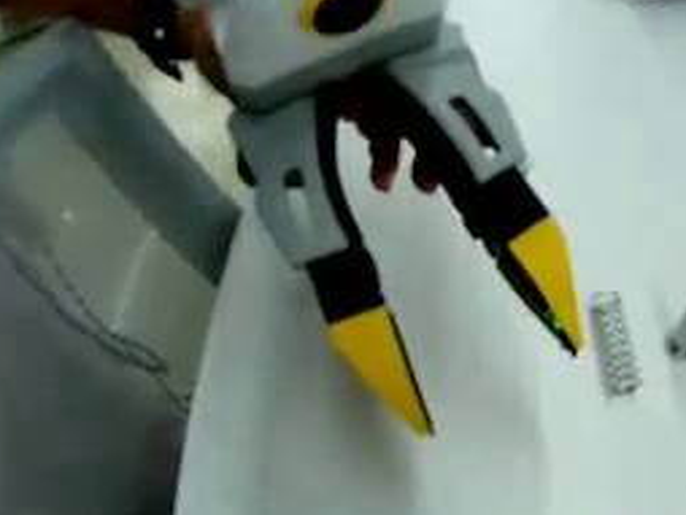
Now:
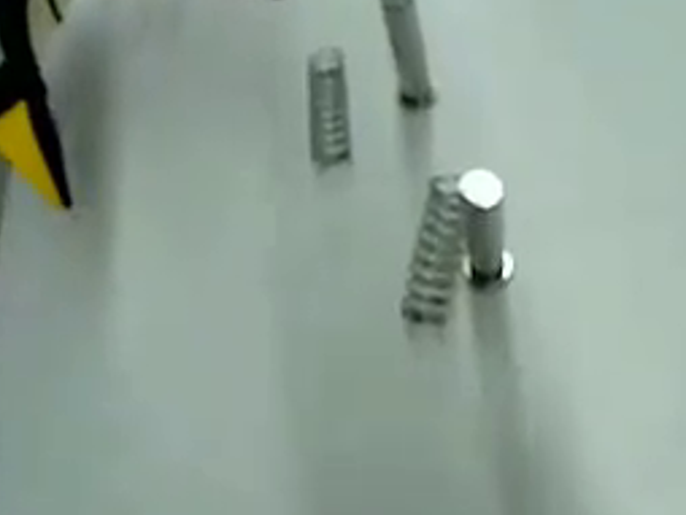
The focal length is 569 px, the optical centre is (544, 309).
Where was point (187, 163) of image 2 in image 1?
[468, 365]
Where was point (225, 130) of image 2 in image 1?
[506, 343]
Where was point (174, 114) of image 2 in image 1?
[442, 311]
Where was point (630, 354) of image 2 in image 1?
out of view
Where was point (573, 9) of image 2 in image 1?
out of view
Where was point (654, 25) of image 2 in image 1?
out of view
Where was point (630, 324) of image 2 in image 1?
out of view
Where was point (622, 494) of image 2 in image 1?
out of view
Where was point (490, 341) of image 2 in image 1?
out of view
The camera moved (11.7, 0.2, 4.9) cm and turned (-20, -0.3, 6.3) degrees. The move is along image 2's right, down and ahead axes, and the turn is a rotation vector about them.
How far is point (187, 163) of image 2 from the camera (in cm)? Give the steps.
In image 1: (468, 365)
Lens distortion: too large to triangulate
Estimated depth ≈ 20.3 cm
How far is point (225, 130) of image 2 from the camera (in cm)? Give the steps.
In image 1: (506, 343)
Lens distortion: too large to triangulate
Estimated depth ≈ 20.8 cm
